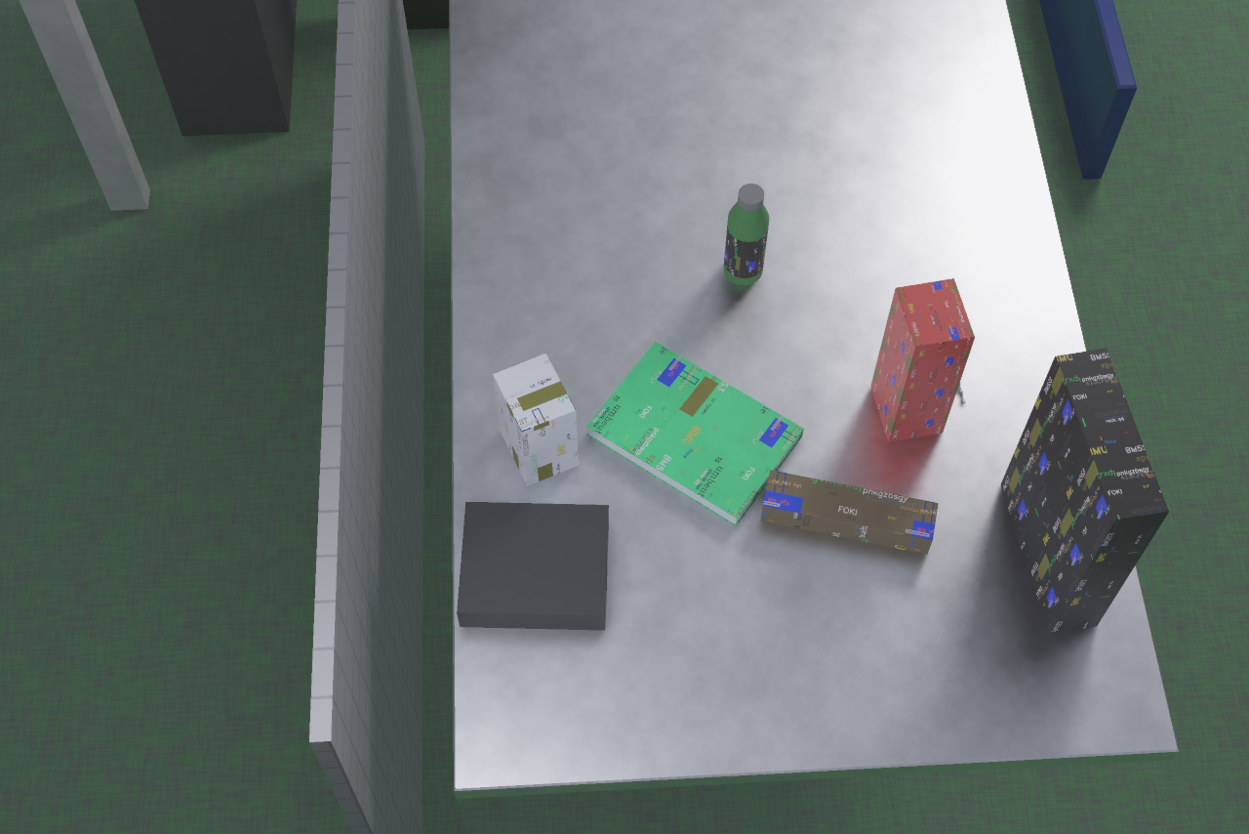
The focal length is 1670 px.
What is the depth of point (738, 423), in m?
1.916
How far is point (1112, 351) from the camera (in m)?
2.705
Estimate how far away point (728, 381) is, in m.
1.968
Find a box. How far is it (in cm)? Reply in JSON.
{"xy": [537, 419], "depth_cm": 179.5}
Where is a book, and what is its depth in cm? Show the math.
Pixel: (695, 433)
Endpoints: (620, 385), (768, 476)
Span in the image = √((768 − 620)² + (476 − 385)²) = 174 px
Real span ≈ 20.4 cm
Depth = focal length × real span ÷ span in the image = 1670 × 20.4 ÷ 174 = 195.8 cm
